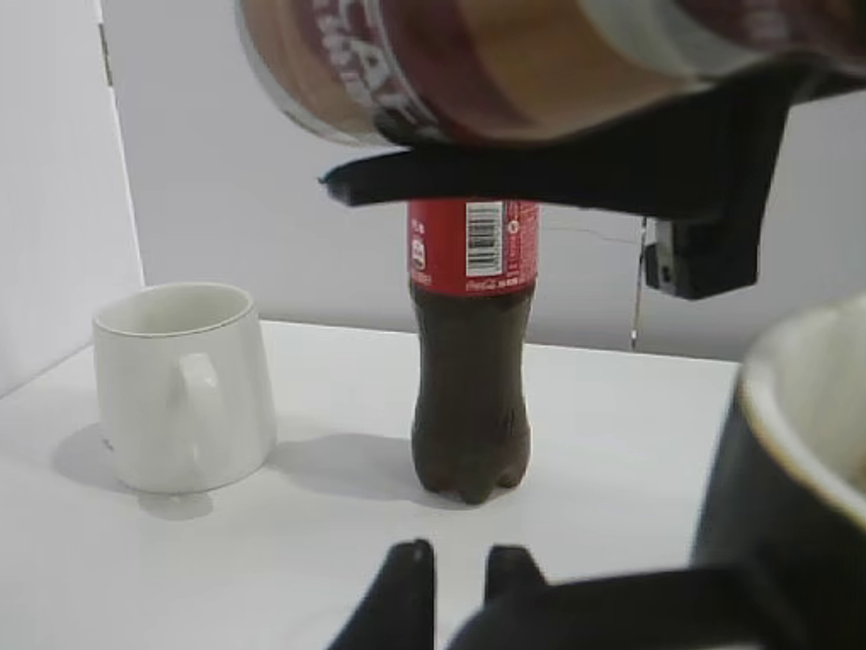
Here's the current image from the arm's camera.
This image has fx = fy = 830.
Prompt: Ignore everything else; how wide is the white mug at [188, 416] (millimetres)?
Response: Probably around 85 mm.

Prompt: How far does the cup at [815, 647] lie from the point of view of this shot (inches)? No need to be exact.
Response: Depth: 3 in.

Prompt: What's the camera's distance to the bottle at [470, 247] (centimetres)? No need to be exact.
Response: 38 cm, roughly.

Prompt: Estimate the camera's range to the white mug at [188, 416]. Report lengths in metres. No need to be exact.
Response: About 0.41 m.

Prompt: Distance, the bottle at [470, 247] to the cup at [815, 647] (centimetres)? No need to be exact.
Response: Looks like 32 cm.

